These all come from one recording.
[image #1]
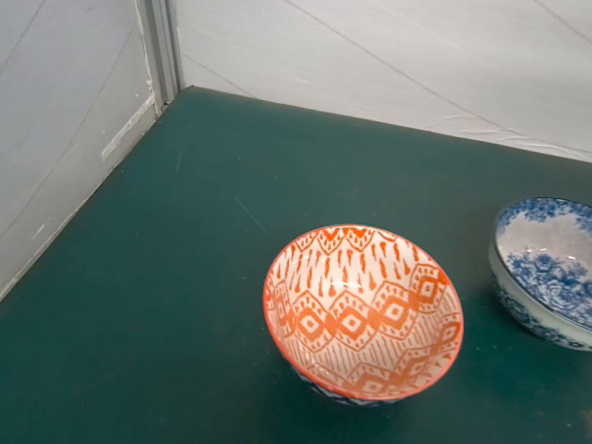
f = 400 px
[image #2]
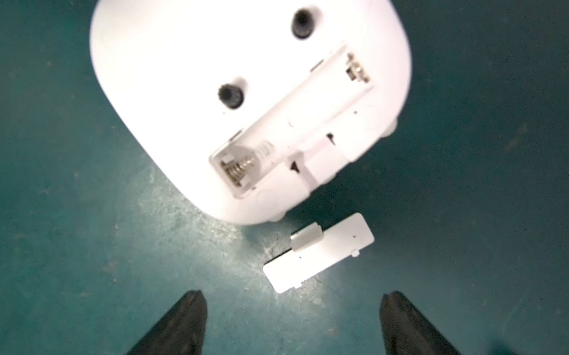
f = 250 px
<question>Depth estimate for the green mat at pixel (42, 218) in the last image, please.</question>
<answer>14.4 centimeters</answer>
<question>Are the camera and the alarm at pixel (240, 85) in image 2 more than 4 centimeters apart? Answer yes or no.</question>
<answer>yes</answer>
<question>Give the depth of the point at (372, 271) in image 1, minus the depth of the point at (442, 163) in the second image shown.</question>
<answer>15.5 centimeters</answer>
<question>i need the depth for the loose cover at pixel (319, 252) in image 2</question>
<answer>12.7 centimeters</answer>
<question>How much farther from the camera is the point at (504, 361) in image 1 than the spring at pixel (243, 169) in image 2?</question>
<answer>15.6 centimeters</answer>
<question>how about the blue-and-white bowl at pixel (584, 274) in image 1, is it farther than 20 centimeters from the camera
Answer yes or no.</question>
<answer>yes</answer>
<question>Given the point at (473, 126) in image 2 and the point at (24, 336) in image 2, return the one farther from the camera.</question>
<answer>the point at (24, 336) in image 2</answer>
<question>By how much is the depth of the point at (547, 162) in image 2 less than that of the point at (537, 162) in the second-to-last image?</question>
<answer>33.8 centimeters</answer>
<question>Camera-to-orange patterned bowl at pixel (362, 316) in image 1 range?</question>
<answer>26.1 centimeters</answer>
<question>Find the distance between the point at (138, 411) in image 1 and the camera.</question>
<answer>23.2 centimeters</answer>
